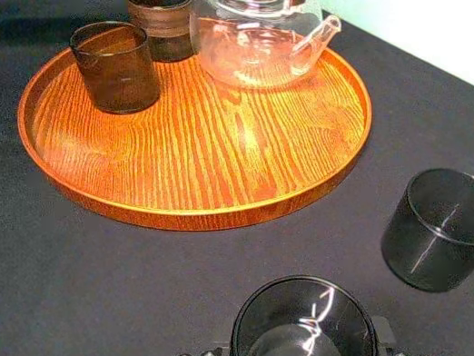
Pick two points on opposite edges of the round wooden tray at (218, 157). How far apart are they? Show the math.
Real size ~ 28.9 cm
Opposite edges: (22, 139), (365, 140)
Apparent size = sqrt((365 - 22)**2 + (140 - 139)**2) = 343 px
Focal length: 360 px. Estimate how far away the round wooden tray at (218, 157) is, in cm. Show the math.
Distance from the camera = focal length * real size / apparent size = 360 * 28.9 / 343 = 30.3 cm
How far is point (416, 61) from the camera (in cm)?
46.6
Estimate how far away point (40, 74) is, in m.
0.348
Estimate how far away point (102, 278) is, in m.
0.235
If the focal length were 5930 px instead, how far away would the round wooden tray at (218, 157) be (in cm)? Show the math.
Distance from the camera = focal length * real size / apparent size = 5930 * 28.9 / 343 = 499.6 cm
